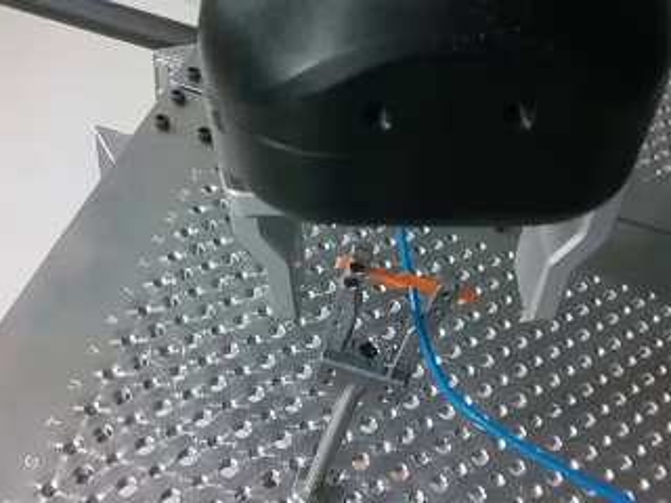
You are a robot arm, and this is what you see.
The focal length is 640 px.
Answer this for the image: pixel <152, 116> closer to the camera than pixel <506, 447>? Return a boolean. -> false
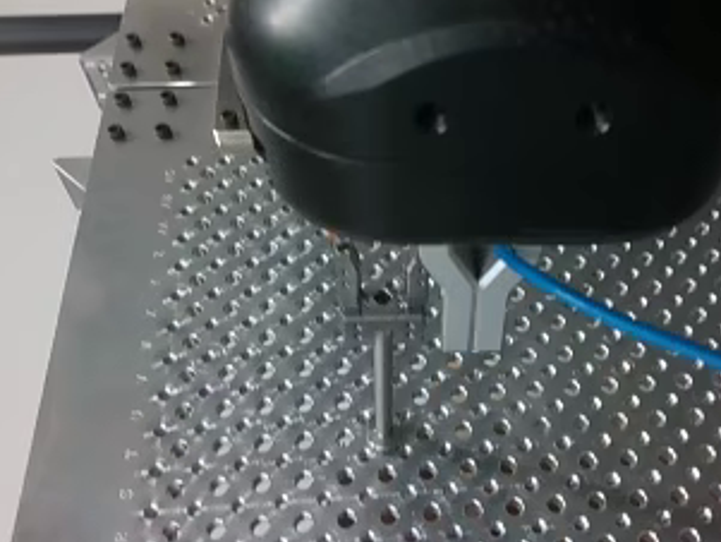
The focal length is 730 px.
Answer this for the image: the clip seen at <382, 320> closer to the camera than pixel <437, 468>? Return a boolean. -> true
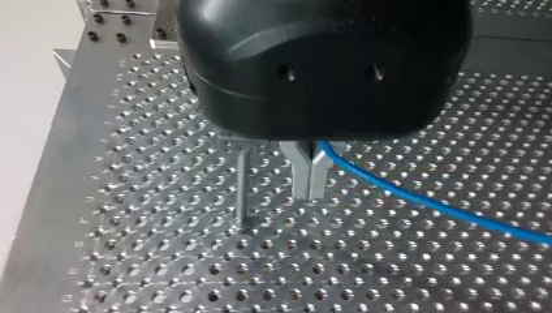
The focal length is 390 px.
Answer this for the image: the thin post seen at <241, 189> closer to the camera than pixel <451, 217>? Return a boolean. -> true
